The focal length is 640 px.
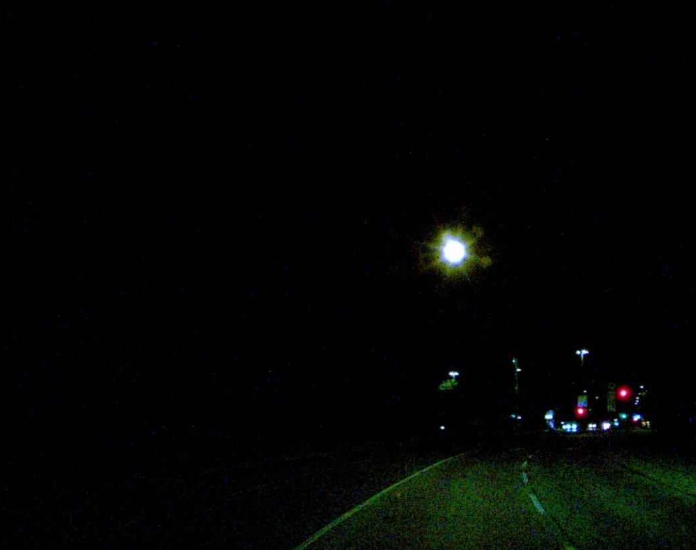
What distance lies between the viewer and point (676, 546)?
701 cm

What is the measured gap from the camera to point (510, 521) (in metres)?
9.39

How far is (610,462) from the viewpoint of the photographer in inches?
887

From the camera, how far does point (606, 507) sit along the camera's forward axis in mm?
10608

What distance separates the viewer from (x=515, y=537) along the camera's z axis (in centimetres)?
801

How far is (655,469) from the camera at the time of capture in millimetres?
16663

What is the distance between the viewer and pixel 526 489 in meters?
13.9

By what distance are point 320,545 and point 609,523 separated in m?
4.51

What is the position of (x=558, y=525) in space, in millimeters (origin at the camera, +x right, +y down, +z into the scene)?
(3085, 3534, 8752)

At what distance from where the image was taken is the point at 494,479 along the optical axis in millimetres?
16878

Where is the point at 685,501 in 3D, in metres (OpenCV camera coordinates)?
(6.42, 4.10, 11.16)

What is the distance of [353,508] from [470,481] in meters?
6.21

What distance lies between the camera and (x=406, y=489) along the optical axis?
14.6 metres

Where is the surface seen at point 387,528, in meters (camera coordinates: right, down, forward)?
(0.56, 3.62, 9.04)

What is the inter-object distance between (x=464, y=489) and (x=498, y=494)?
3.55 feet
